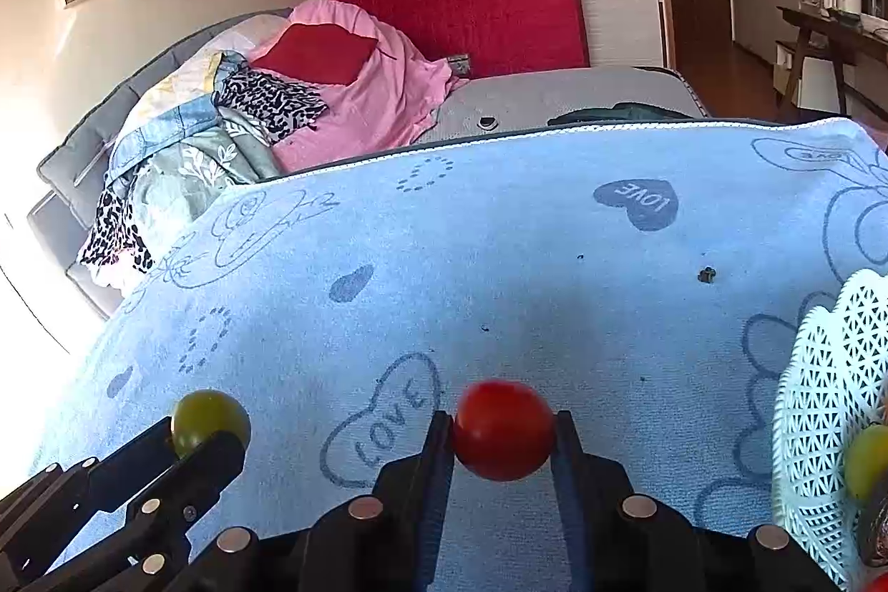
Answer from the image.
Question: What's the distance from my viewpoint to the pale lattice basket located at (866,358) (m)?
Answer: 0.14 m

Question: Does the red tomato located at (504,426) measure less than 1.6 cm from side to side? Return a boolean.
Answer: false

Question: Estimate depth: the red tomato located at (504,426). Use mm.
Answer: 109 mm

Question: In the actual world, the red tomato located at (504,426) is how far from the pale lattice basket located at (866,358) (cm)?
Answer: 16 cm

